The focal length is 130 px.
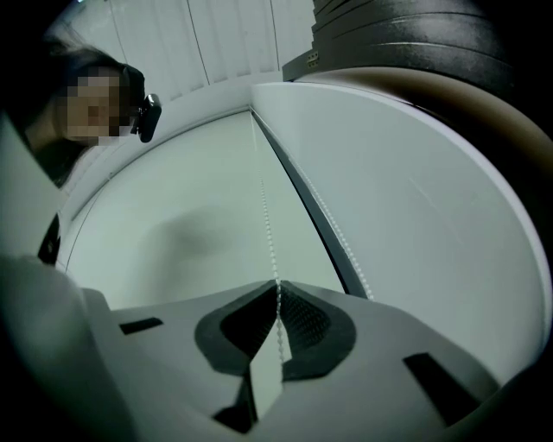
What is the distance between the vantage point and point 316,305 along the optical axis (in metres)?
0.064

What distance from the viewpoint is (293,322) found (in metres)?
0.083

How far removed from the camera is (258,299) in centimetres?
7.9

